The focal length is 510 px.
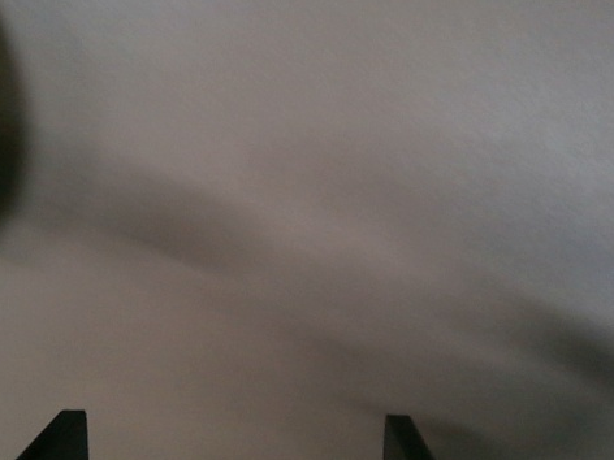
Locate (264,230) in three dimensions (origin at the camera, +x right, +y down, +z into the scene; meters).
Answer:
(-0.022, 0.001, 0.264)

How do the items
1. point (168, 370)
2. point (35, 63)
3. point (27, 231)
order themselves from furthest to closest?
point (168, 370), point (27, 231), point (35, 63)

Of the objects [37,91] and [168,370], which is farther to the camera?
[168,370]

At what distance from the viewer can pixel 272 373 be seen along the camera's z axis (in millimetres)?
290

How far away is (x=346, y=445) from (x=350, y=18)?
24.0 centimetres

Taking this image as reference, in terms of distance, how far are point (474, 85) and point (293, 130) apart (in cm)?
8.8

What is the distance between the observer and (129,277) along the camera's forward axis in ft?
0.881

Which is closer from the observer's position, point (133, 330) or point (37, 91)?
point (37, 91)

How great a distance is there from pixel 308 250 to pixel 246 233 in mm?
34

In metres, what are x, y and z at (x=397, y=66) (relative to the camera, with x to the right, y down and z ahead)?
(0.042, -0.076, 0.243)

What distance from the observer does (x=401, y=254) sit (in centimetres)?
27.0

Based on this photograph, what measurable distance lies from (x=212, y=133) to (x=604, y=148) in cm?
19.1

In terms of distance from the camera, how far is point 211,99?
0.797ft

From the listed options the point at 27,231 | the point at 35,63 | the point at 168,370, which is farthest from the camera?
the point at 168,370

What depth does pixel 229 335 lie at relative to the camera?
0.923 ft

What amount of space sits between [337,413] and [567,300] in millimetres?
143

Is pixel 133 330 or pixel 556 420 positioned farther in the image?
pixel 556 420

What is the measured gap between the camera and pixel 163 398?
292 millimetres

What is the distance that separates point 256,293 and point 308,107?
10.2 cm

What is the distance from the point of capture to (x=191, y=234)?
26.3 centimetres

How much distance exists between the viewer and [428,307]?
0.280m

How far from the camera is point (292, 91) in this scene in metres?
0.244

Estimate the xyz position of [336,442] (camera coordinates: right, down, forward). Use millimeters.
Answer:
(18, 131, 306)
